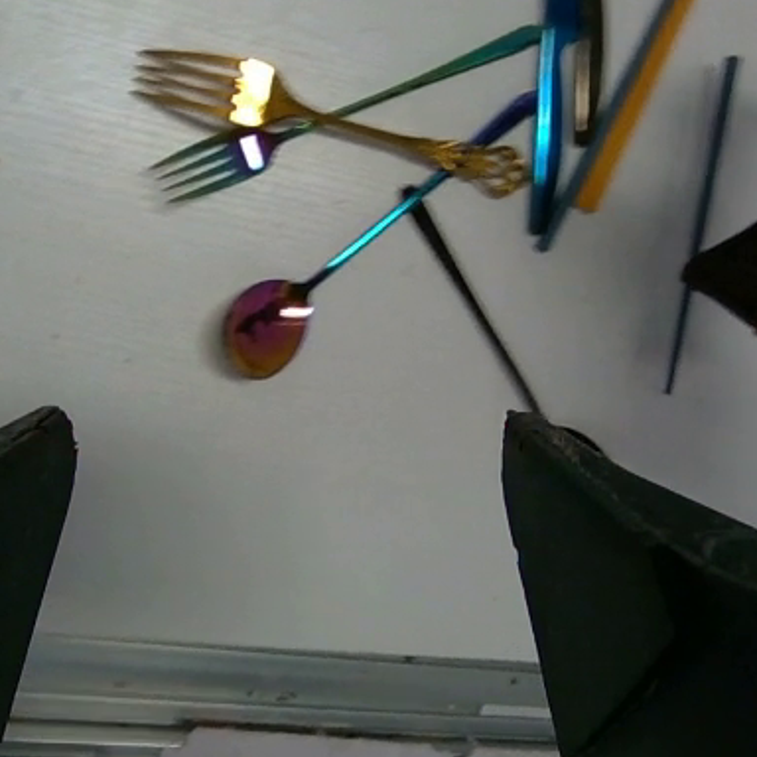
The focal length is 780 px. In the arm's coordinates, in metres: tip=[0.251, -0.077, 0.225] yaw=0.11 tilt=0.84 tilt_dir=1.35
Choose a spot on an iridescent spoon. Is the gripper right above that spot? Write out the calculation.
Iridescent spoon: pixel (269, 318)
Where the gripper would land: (144, 329)
Error right in the image ≈ 0.054 m
Error up in the image ≈ 0.006 m
Image right, in the arm's axes = (cos(yaw), sin(yaw)) = (cos(0.11), sin(0.11)) = (0.994, 0.110)
Image up, in the arm's axes = (-sin(yaw), cos(yaw)) = (-0.110, 0.994)
Move = error right × image right + error up × image up = 0.054 × (0.994, 0.110) + 0.006 × (-0.110, 0.994) = (0.053, 0.012) m
Goal = tip + move = (0.251, -0.077) + (0.053, 0.012) = (0.304, -0.065) m
Distance to move = √(0.053² + 0.012²) = 0.054 m
Lined up (within 0.02 m)? 0.054 ≥ 0.02, so no
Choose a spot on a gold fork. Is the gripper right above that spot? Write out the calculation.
Gold fork: pixel (241, 91)
Where the gripper would land: (144, 329)
Error right in the image ≈ 0.043 m
Error up in the image ≈ 0.107 m
Image right, in the arm's axes = (cos(yaw), sin(yaw)) = (cos(0.11), sin(0.11)) = (0.994, 0.110)
Image up, in the arm's axes = (-sin(yaw), cos(yaw)) = (-0.110, 0.994)
Move = error right × image right + error up × image up = 0.043 × (0.994, 0.110) + 0.107 × (-0.110, 0.994) = (0.031, 0.111) m
Goal = tip + move = (0.251, -0.077) + (0.031, 0.111) = (0.282, 0.034) m
Distance to move = √(0.031² + 0.111²) = 0.115 m
Lined up (within 0.02 m)? 0.115 ≥ 0.02, so no
